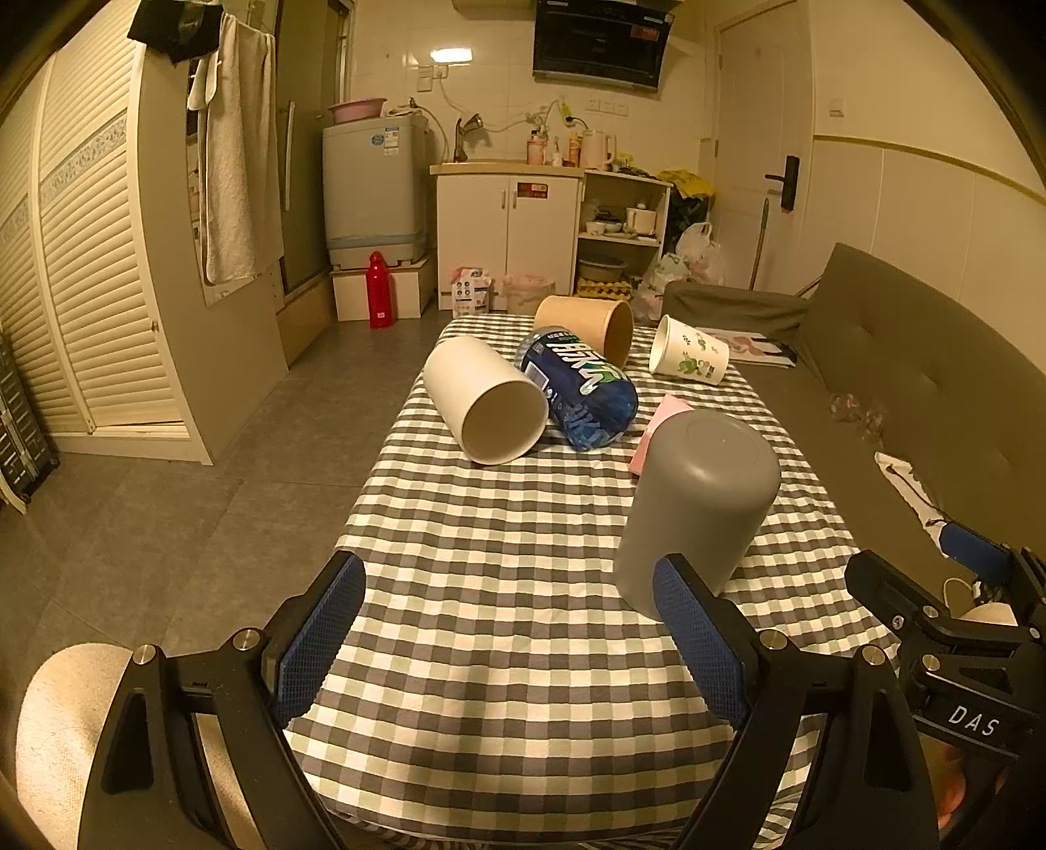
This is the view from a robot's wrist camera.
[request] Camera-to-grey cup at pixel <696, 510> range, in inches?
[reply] Roughly 6.1 inches.
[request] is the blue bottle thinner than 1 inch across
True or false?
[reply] false
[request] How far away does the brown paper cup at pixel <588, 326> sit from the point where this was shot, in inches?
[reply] The brown paper cup at pixel <588, 326> sits about 15.0 inches away.
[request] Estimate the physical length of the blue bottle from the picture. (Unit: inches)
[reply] About 4.7 inches, I think.
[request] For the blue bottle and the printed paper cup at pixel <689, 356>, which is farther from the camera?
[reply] the printed paper cup
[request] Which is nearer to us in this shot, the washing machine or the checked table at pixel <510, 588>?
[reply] Looks like the checked table.
